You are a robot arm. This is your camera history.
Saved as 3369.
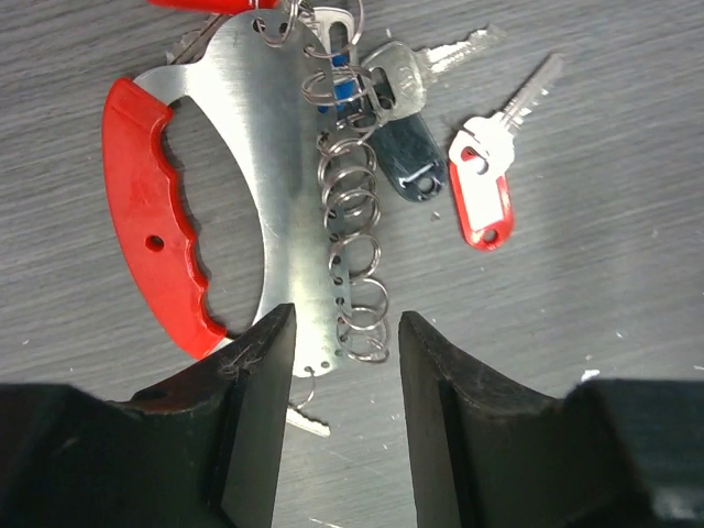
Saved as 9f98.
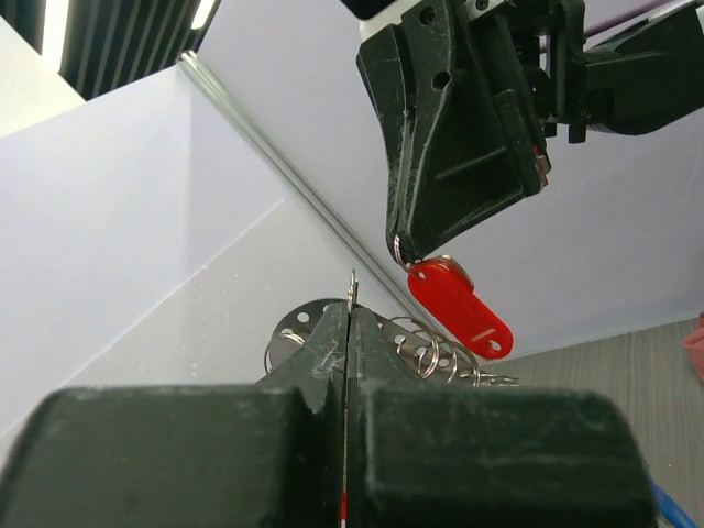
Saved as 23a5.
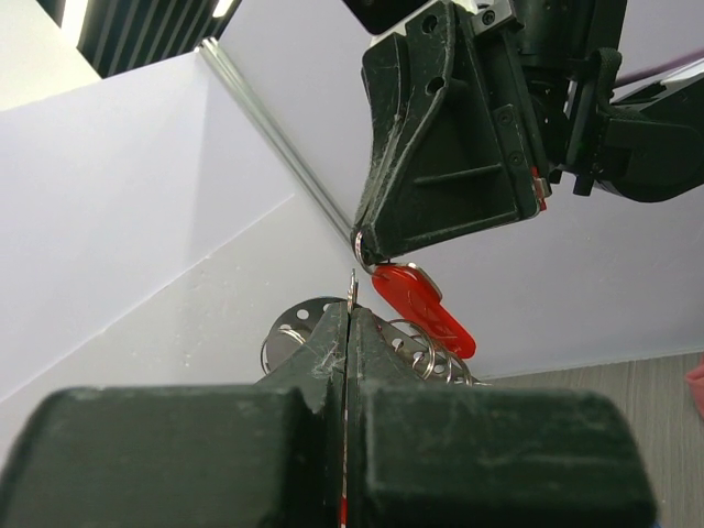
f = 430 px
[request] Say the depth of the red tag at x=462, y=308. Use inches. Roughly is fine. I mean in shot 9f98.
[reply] 6
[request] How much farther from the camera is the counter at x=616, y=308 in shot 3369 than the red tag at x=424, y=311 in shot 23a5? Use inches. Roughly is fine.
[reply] 2
